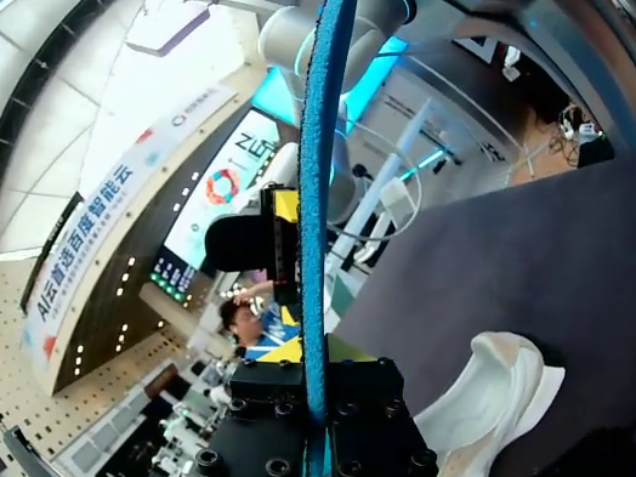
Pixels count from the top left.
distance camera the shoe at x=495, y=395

~17.2 centimetres.

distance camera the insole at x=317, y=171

~6.5 centimetres.

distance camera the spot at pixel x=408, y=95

~290.1 centimetres.

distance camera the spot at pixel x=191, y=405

~429.8 centimetres.

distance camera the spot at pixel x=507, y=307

~29.2 centimetres.

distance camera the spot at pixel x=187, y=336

~652.1 centimetres.

